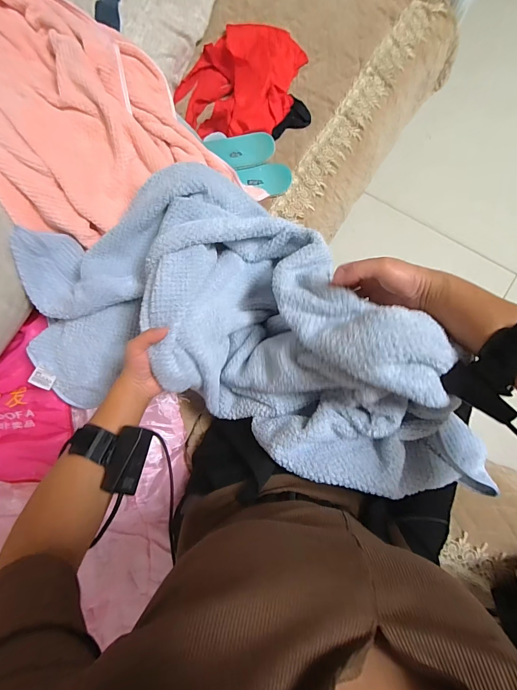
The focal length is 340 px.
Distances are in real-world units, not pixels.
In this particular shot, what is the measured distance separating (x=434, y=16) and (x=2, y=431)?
1.04m

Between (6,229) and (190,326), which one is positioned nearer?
(190,326)

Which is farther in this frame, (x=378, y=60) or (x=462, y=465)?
(x=378, y=60)

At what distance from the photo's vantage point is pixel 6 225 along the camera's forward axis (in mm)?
454

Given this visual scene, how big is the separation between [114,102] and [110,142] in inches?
2.30

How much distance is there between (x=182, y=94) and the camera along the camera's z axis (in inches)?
24.45

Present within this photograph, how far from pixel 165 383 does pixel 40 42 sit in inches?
22.39

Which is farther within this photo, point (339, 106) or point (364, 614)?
point (339, 106)

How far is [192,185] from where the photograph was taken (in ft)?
1.41

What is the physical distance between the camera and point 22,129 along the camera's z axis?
0.45 meters

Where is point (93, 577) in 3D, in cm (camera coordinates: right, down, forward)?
(-25.8, 36.2, 52.0)

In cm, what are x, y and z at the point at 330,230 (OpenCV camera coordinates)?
(13.5, -21.8, 64.8)

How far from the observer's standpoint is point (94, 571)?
521 millimetres

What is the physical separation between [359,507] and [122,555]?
39.3 cm

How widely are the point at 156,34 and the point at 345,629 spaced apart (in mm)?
809

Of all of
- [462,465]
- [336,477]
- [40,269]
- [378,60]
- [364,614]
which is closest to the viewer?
[364,614]

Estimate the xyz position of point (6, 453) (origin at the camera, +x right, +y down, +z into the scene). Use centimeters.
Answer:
(-39.7, 17.1, 51.5)

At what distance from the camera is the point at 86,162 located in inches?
18.85

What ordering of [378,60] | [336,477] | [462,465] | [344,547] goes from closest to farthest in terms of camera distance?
[344,547] < [336,477] < [462,465] < [378,60]

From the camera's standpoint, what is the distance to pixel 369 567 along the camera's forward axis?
8.87 inches

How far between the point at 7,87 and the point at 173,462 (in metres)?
0.62

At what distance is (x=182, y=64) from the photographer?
2.007ft

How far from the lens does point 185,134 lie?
1.735 ft
